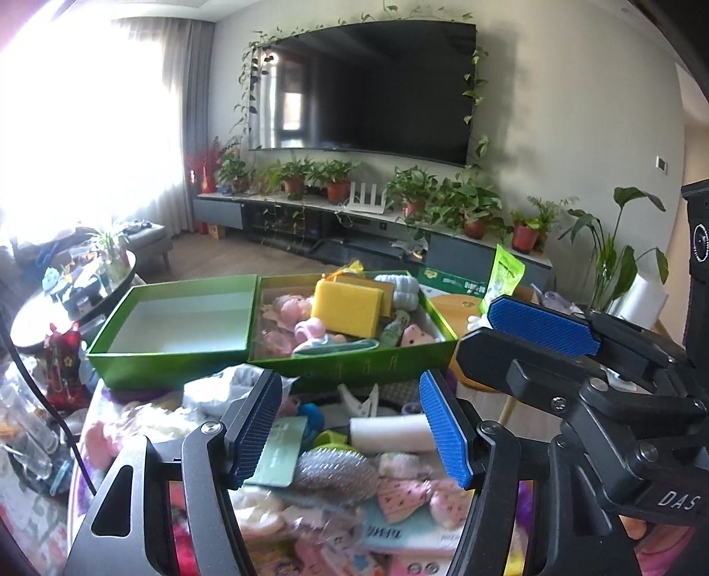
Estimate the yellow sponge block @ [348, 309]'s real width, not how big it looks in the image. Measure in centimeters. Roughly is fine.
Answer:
Around 7 cm
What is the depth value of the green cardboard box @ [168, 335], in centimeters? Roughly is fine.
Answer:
Around 40 cm
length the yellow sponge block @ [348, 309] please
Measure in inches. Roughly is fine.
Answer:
Around 4 in
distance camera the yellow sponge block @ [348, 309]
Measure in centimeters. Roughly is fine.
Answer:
Around 38 cm
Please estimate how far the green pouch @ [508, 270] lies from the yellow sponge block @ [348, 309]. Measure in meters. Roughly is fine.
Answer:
Around 0.52 m
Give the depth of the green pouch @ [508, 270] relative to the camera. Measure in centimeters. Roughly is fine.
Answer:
Around 65 cm
